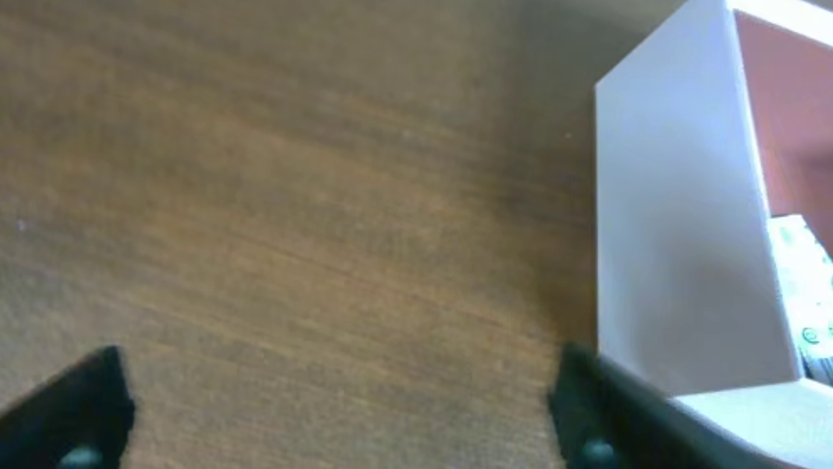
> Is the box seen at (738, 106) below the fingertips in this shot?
No.
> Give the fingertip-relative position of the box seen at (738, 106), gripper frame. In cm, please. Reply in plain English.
15.8 cm to the right, 0.4 cm up and 13.8 cm forward, relative to the hand.
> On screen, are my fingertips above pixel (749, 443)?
Yes.
